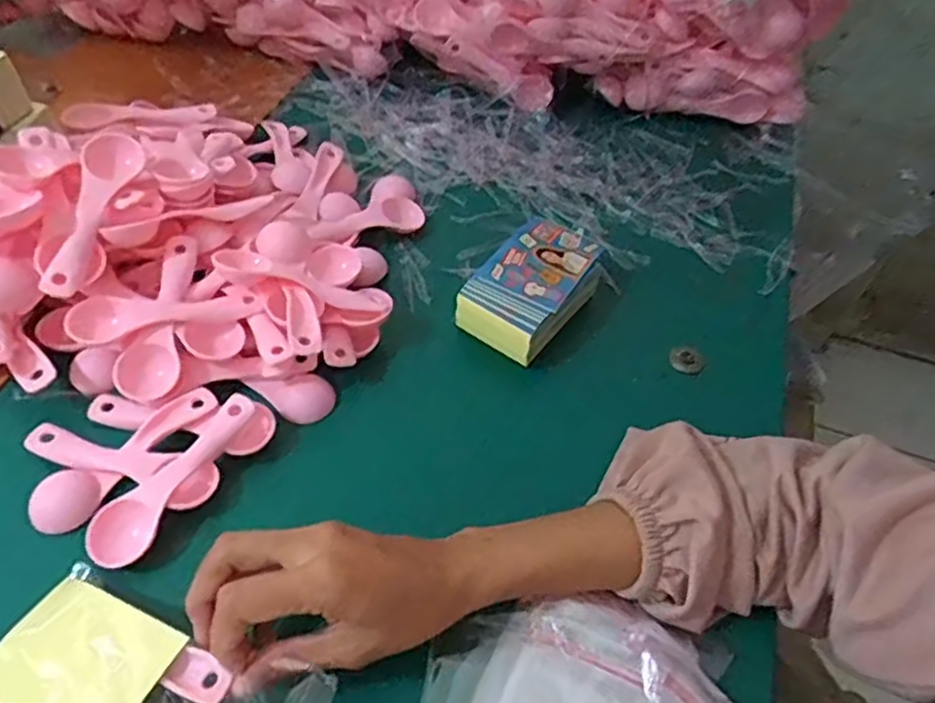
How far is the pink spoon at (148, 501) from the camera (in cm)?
39.5
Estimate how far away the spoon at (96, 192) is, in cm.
43.2
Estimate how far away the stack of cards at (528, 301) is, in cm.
51.1
